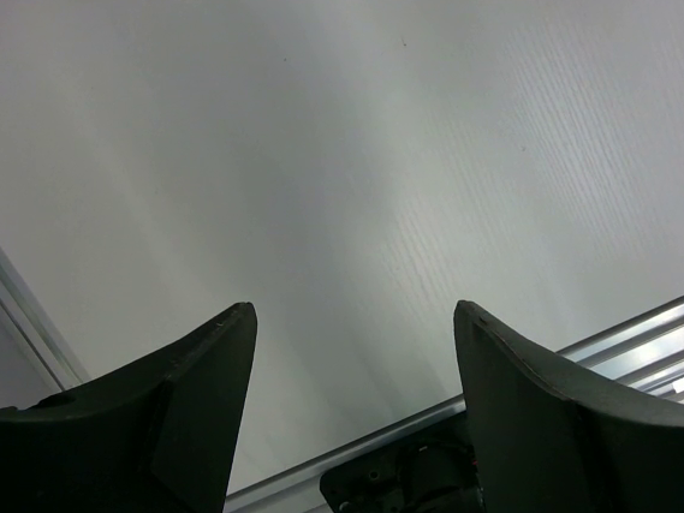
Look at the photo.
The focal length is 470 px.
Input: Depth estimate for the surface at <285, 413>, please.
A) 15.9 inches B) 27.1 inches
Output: A
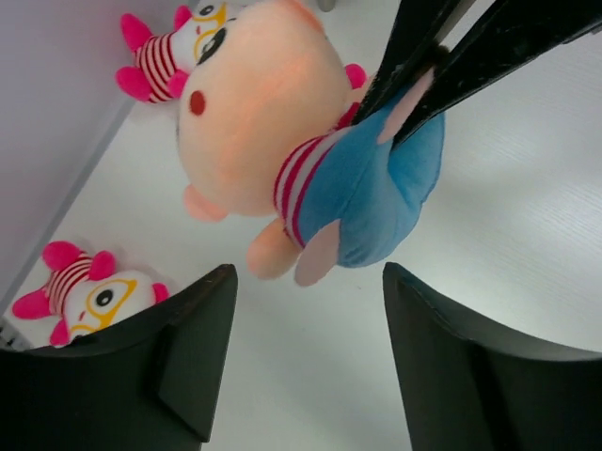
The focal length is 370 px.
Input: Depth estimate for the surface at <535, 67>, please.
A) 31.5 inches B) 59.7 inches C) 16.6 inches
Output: C
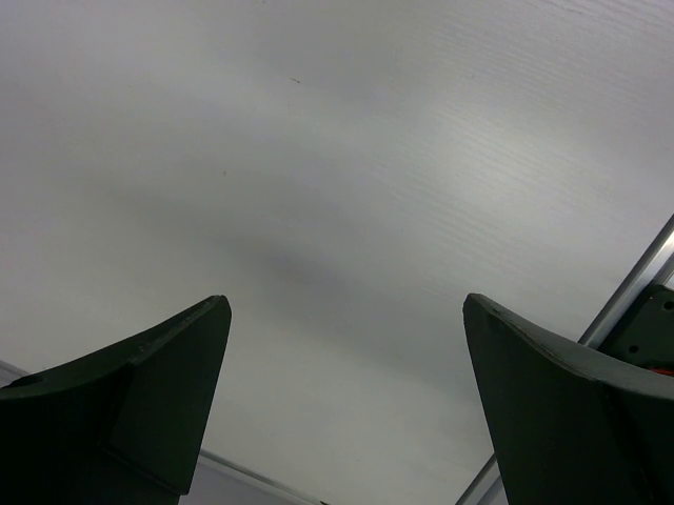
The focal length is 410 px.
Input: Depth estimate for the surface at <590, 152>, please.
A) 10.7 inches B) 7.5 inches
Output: A
